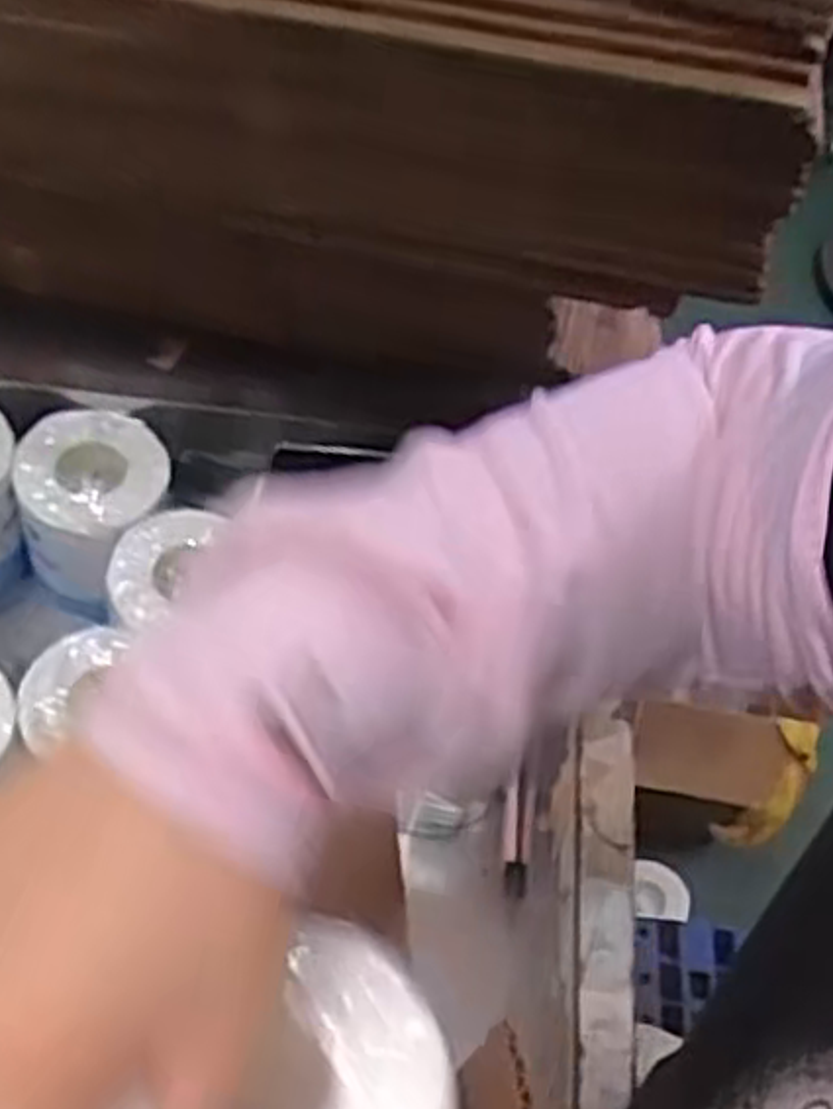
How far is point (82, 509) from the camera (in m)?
0.80
